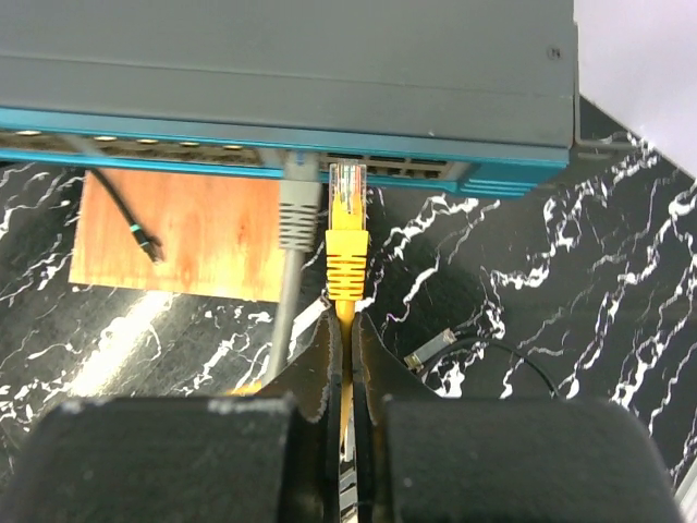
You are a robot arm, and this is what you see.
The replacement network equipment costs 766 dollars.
Operator: I need to know if the point at (298, 386) is closer than 7 in to the camera. (yes/no)
Robot: yes
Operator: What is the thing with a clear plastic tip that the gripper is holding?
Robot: It is a network cable with a plug on its end.
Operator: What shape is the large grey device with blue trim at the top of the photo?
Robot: A rectangular box
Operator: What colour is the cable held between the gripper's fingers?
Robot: Yellow
Operator: Tell me whether the single switch @ (284, 65) is closer to the camera than the desk @ (566, 274). (yes/no)
Robot: yes
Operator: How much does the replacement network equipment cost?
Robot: The replacement network equipment costs 766 dollars.
Operator: What's the distance from my viewpoint to the point at (233, 153) in inches? Digits only.
Robot: 6
Operator: Estimate the camera's range to the point at (368, 162). (in inches) Digits only.
Robot: 6
